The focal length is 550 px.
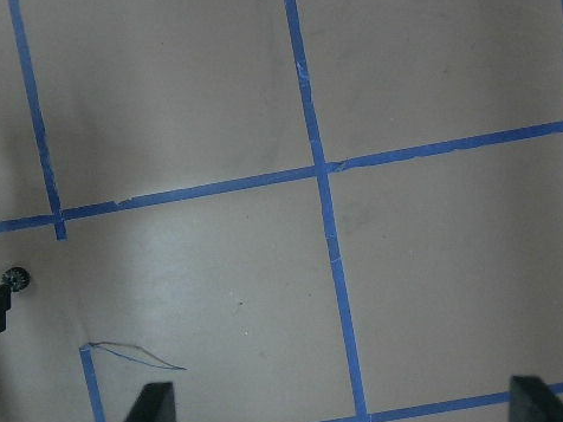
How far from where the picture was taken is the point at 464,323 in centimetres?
50.7

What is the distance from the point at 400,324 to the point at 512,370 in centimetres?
11.4

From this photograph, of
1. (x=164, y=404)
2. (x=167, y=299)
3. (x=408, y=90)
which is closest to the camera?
(x=164, y=404)

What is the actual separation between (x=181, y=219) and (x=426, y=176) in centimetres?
22.6

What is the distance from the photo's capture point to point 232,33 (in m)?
0.484

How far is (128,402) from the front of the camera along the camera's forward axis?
1.749ft

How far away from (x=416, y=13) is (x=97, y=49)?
0.285 m

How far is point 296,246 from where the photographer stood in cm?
50.6

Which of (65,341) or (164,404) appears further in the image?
(65,341)

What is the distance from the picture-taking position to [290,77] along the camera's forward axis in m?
0.487

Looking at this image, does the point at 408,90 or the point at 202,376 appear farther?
the point at 202,376

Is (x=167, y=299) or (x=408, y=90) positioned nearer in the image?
(x=408, y=90)

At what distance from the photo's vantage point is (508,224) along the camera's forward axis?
1.620 ft

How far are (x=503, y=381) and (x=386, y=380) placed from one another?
0.358 feet

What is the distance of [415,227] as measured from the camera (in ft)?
1.635

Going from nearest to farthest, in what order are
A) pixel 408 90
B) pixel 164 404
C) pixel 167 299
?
pixel 164 404 < pixel 408 90 < pixel 167 299

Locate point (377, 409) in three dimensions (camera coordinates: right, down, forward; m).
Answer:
(0.091, 0.187, 0.522)

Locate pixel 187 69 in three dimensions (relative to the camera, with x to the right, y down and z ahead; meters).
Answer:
(-0.084, -0.127, 0.490)

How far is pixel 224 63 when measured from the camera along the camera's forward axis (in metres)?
0.488

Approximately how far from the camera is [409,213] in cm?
49.7

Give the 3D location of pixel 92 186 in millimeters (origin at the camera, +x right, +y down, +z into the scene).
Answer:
(-172, -23, 508)

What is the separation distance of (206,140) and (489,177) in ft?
0.843

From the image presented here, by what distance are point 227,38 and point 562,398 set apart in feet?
1.487
